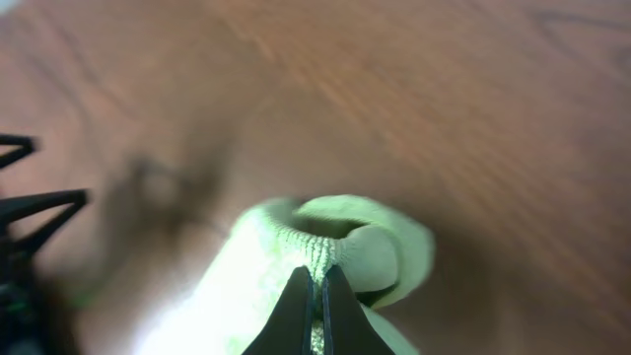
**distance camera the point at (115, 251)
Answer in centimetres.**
35.8 centimetres

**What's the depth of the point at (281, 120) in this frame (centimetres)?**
37.9 centimetres

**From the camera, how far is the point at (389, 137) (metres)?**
0.345 metres

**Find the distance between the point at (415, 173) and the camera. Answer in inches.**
12.8 inches

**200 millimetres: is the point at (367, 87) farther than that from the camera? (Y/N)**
Y

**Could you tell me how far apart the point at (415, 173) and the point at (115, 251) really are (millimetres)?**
340 millimetres

